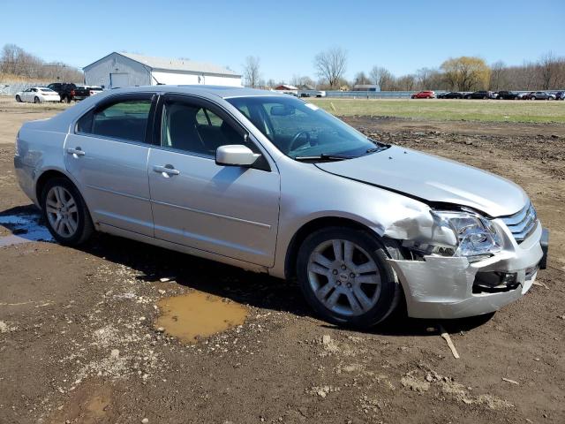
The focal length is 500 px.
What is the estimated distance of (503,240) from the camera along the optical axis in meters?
3.35

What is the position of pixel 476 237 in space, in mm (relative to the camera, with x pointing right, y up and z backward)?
(1283, -167, -3309)

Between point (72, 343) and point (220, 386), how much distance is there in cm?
118

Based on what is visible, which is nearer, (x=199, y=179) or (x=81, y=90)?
(x=199, y=179)

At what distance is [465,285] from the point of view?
10.8 ft

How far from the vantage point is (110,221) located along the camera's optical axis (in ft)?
16.0

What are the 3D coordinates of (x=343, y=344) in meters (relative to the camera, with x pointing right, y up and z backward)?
(0.42, -0.90, -3.40)

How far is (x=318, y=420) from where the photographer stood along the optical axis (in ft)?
8.66

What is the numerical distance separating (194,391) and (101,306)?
1.49 m

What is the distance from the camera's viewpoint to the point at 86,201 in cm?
500

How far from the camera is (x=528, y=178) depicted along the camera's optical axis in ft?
30.3

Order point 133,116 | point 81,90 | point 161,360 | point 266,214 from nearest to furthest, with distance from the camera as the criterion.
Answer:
point 161,360
point 266,214
point 133,116
point 81,90

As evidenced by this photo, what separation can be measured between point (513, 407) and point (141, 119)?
3.79 meters

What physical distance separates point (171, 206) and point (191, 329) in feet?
3.82

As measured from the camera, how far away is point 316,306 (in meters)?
3.74

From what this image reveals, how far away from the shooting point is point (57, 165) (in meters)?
5.12

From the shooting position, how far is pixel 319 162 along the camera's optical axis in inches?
151

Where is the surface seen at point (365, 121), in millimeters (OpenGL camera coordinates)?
(4264, 4625, -25531)

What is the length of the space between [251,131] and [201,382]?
78.5 inches

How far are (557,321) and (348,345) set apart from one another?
168 centimetres

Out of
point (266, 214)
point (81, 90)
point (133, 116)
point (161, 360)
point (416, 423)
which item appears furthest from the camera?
point (81, 90)

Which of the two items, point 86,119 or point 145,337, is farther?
point 86,119

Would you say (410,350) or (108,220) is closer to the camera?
(410,350)
